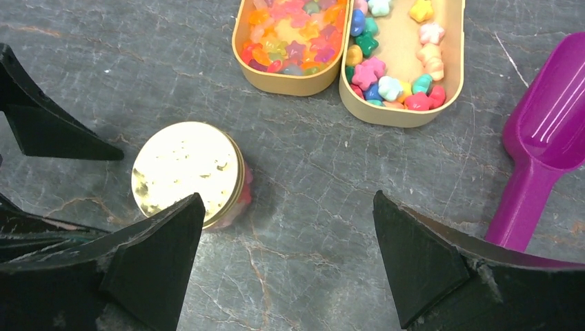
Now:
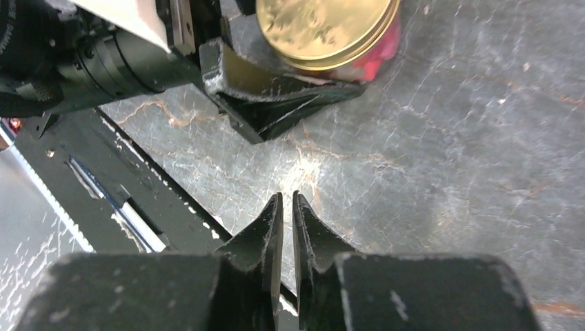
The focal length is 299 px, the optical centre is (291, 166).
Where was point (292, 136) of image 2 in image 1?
[242, 237]
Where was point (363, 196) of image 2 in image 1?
[307, 290]
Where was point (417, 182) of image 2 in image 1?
[347, 276]
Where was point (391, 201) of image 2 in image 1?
[329, 293]
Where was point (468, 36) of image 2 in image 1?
[374, 166]
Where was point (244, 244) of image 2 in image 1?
on the gripper
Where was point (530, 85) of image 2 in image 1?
[414, 203]
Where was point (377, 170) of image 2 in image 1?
[316, 267]
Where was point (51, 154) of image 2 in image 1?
out of view
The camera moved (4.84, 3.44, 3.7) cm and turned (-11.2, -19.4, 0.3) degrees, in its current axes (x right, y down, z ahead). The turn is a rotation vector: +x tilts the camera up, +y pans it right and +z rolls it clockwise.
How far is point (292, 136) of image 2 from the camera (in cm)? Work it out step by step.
In image 1: (242, 237)
Lens distortion: small
With the camera's turn undone = (242, 237) rotated by (11.2, 19.4, -0.3) degrees = (345, 177)
Parallax in x = 345 − 292 = 53 px
Pixels from centre = 345 − 291 = 54 px
Depth = (focal length × move right − pixels from centre × move ahead) ÷ parallax = (299 × 4.84 − 54 × 3.7) ÷ 53 = (1447.16 − 199.8) ÷ 53 = 1247.36 ÷ 53 = 23.5 cm
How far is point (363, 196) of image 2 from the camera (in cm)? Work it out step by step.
In image 1: (307, 290)
Lens distortion: small
With the camera's turn undone = (307, 290) rotated by (11.2, 19.4, -0.3) degrees = (411, 232)
Parallax in x = 411 − 363 = 48 px
Pixels from centre = 411 − 291 = 120 px
Depth = (focal length × move right − pixels from centre × move ahead) ÷ parallax = (299 × 4.84 − 120 × 3.7) ÷ 48 = (1447.16 − 444) ÷ 48 = 1003.16 ÷ 48 = 20.9 cm
